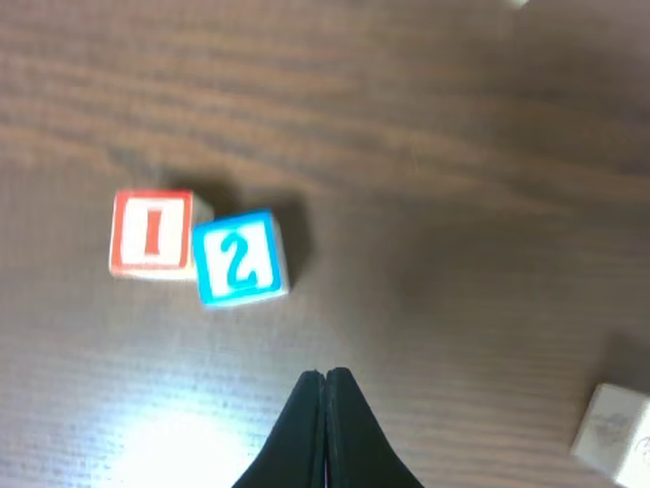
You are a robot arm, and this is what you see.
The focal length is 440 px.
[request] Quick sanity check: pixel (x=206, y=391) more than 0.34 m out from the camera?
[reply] no
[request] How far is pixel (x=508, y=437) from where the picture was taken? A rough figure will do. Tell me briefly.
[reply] Seen from the camera, pixel (x=508, y=437) lies at a depth of 0.18 m.
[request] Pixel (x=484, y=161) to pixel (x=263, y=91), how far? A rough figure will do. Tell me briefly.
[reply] Straight-line distance, pixel (x=484, y=161) to pixel (x=263, y=91): 0.10 m.
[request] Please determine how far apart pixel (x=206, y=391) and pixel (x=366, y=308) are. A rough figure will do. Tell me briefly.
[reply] The 3D distance between pixel (x=206, y=391) and pixel (x=366, y=308) comes to 0.07 m.
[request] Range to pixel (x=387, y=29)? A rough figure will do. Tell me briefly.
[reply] Looking through the camera, pixel (x=387, y=29) is about 0.20 m away.
